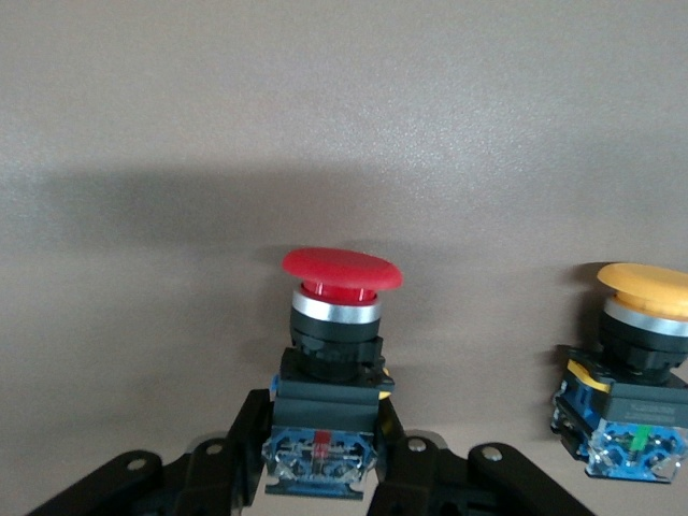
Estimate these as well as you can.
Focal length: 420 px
straight-line distance the button seen at <334, 367> to the point at <543, 232> (meters): 0.10
the point at <486, 402> depth (meters): 0.17
depth order the button seen at <334, 367> vs the point at <411, 171> - farther: point at <411, 171>
straight-line distance the point at <486, 402> to the point at <439, 249> (meters): 0.07
the point at <102, 248> depth value (meters): 0.15
viewer distance to the point at <543, 232> (meters): 0.16
the point at <348, 159> distance from lens (meters): 0.15
the point at <439, 249> camera depth (meters): 0.16
